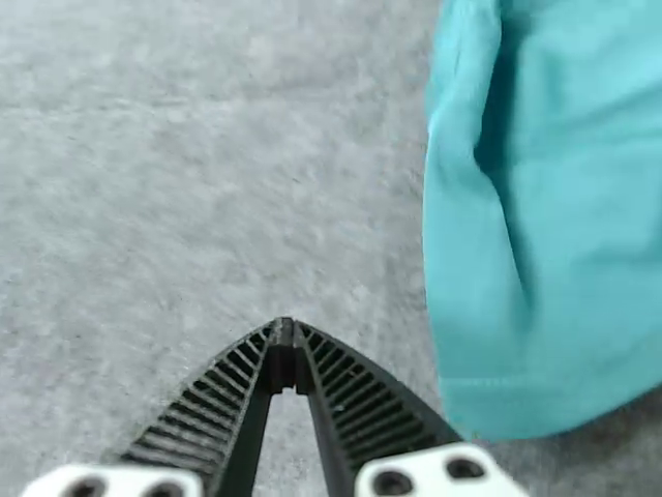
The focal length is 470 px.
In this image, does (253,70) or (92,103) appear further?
(92,103)

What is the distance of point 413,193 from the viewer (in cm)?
19.2

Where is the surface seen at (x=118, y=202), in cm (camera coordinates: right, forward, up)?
(-10.5, 24.8, 2.2)

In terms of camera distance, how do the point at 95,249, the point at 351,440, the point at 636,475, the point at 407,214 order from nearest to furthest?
the point at 351,440, the point at 636,475, the point at 407,214, the point at 95,249

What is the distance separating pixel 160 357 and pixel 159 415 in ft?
0.43

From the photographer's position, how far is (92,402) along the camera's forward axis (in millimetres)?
221

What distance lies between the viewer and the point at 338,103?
217 millimetres

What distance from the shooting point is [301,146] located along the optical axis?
0.717 feet

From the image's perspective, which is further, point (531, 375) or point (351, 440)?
point (531, 375)

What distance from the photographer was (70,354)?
0.23 meters

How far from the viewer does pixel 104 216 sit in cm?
24.8

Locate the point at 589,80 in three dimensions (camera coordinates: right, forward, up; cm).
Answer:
(9.6, 16.7, 5.8)

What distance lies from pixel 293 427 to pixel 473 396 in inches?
2.76

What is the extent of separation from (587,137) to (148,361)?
0.20 m

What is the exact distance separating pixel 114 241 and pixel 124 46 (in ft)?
0.40

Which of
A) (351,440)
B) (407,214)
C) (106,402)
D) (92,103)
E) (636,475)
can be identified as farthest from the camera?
(92,103)

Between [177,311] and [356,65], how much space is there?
0.462 feet

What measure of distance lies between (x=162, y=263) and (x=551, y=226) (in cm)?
16.9

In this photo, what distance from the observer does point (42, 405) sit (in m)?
0.23

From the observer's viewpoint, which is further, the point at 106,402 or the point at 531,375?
the point at 106,402

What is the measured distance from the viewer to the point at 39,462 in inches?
8.77

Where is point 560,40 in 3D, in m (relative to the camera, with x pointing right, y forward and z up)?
(0.089, 0.174, 0.075)

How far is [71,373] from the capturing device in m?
0.23
